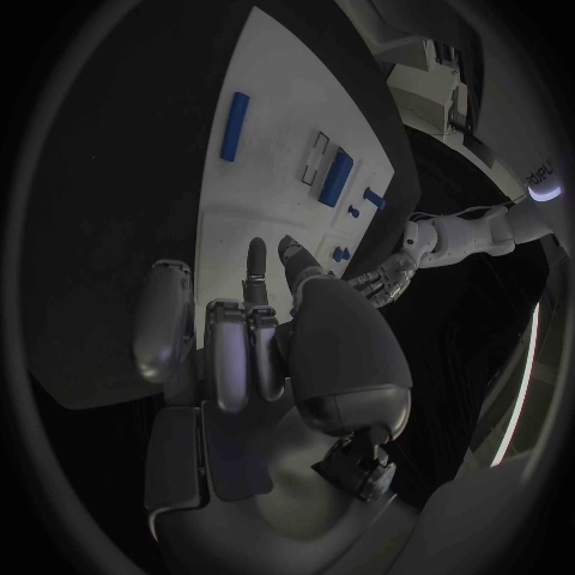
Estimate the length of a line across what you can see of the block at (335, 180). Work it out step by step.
Real size ≈ 6.4 cm
Opposite edges: (325, 204), (347, 154)
Size in pixels = √((347 − 325)² + (204 − 154)²) = 55 px
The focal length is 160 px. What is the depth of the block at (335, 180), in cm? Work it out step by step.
Depth = focal length × real size ÷ size in pixels = 160 × 6.4 ÷ 55 = 18.6 cm
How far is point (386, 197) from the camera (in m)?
0.345
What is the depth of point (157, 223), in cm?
13.0
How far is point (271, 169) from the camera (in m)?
0.166
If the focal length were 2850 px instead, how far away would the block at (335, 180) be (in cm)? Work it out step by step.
Depth = focal length × real size ÷ size in pixels = 2850 × 6.4 ÷ 55 = 331.6 cm
